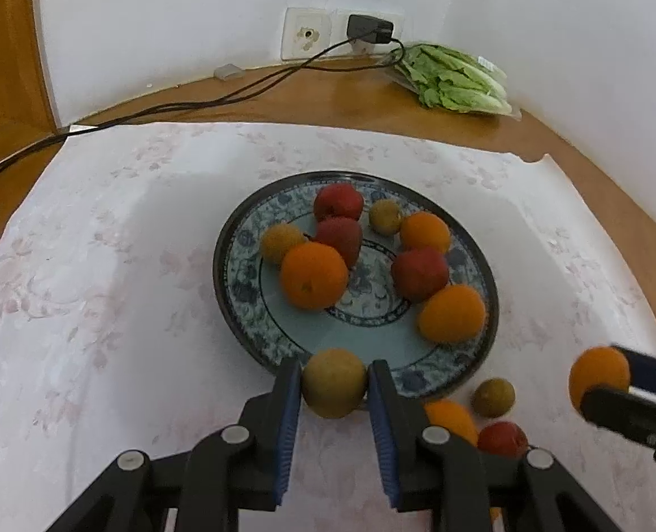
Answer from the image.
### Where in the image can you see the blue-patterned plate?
column 243, row 290

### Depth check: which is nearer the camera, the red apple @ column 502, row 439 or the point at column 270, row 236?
Comparing the red apple @ column 502, row 439 and the point at column 270, row 236, the smaller distance from the camera belongs to the red apple @ column 502, row 439.

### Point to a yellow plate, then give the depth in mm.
I don't see the yellow plate anywhere in the frame.

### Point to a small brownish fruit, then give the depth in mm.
column 493, row 397, 160 mm

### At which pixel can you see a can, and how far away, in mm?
I don't see any can in this image.

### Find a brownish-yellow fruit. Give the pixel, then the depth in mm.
column 334, row 383, 109 mm

